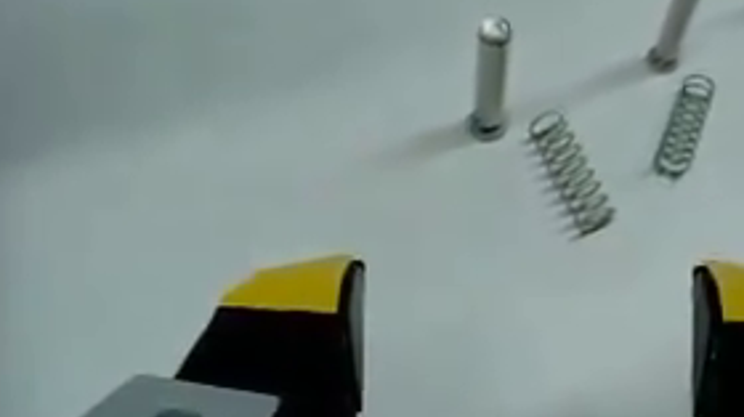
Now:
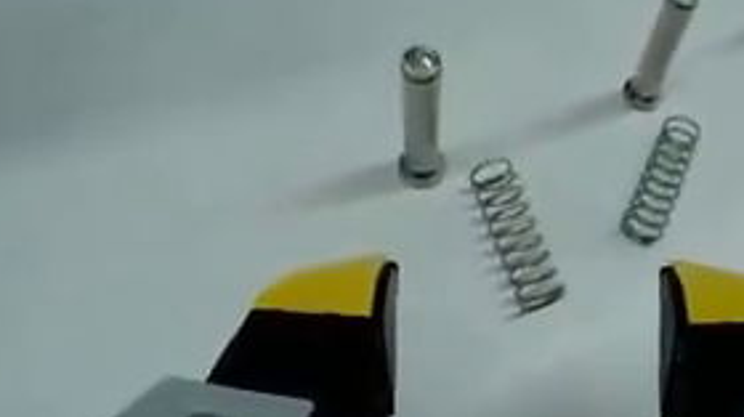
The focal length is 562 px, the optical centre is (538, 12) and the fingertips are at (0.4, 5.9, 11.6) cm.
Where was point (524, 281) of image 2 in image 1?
[581, 208]
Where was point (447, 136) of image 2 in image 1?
[511, 95]
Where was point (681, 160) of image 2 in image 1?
[700, 110]
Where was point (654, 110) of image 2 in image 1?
[675, 71]
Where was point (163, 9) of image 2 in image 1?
[212, 11]
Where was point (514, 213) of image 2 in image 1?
[568, 155]
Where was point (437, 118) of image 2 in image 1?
[504, 78]
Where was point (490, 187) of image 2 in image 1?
[546, 135]
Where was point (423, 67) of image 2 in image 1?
[500, 31]
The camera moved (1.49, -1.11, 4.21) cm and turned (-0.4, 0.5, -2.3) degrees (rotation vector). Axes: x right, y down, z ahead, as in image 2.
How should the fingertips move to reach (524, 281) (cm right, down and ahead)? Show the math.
Same point in image 1: (581, 208)
Lens distortion: too large to triangulate
Depth by eye ≈ 16.7 cm
Right of the camera ≈ -0.4 cm
Down from the camera ≈ 8.7 cm
From the fingertips = (right, down, depth) − fingertips = (-0.4, 8.7, 16.7) − (0.4, 5.9, 11.6) = (-0.8, 2.8, 5.1) cm
Between the fingers? no
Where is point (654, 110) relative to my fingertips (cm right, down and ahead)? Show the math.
Same point in image 1: (675, 71)
Lens distortion: small
Corrected for the turn = (675, 71) rotated by (0.4, -0.5, 2.3) degrees = (667, 72)
Shift in y = 72 − 110 = -38 px
Pixels from centre = 72 − 12 = 60 px
Depth = (focal length × move down − pixels from centre × move ahead) ÷ shift = (562 × (-1.11) − 60 × 4.21) ÷ (-38) = (-623.82 − 252.6) ÷ (-38) = -876.42 ÷ (-38) = 23.1 cm
Right of the camera ≈ 4.9 cm
Down from the camera ≈ 4.1 cm
From the fingertips = (right, down, depth) − fingertips = (4.9, 4.1, 23.1) − (0.4, 5.9, 11.6) = (4.5, -1.8, 11.5) cm
Between the fingers? no
